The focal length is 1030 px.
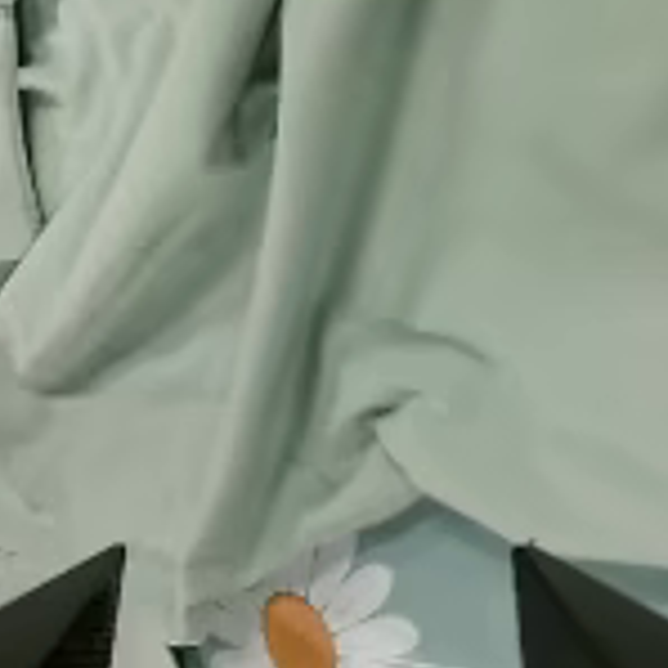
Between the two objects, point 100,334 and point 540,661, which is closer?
point 540,661

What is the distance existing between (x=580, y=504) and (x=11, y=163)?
29.0 cm

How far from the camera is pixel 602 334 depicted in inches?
10.49

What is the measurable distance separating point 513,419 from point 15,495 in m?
0.306

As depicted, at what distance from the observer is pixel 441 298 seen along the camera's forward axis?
0.302m

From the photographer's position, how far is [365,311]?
32.5cm

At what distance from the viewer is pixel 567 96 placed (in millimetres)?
262

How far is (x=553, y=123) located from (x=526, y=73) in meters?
0.015

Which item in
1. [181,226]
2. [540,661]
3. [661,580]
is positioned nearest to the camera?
[540,661]

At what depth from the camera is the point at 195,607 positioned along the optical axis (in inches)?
15.81

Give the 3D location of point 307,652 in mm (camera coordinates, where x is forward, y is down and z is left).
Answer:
(368, 115, 10)

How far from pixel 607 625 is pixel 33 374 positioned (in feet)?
1.119

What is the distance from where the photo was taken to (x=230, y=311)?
1.228ft

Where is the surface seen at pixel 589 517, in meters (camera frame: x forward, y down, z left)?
(0.275, 0.049, -0.068)

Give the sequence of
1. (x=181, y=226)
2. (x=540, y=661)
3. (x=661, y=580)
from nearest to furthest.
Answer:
(x=540, y=661) → (x=661, y=580) → (x=181, y=226)

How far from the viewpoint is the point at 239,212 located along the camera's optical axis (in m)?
0.356

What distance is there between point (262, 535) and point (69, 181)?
0.170 metres

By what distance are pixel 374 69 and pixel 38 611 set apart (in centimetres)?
19.6

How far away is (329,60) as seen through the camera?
306 mm

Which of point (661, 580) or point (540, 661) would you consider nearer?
point (540, 661)

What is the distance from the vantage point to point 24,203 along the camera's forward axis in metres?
0.446

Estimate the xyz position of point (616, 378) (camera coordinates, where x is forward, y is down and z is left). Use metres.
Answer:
(0.266, 0.012, -0.073)

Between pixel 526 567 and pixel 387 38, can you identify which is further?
pixel 387 38
